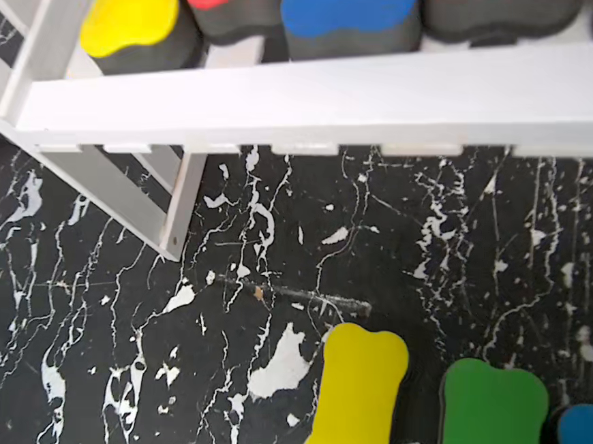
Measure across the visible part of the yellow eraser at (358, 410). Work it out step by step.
Physical size: about 3.4 cm
Edges: (317, 404), (393, 416)
Apparent size = sqrt((393 - 317)^2 + (416 - 404)^2) = 77 px
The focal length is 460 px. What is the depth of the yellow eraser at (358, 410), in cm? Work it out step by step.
Depth = focal length * physical size / apparent size = 460 * 3.4 / 77 = 20.3 cm
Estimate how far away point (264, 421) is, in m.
0.242
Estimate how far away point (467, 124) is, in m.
0.109
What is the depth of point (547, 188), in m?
0.229
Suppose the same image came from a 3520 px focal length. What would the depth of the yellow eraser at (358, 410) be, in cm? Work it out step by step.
Depth = focal length * physical size / apparent size = 3520 * 3.4 / 77 = 155.4 cm
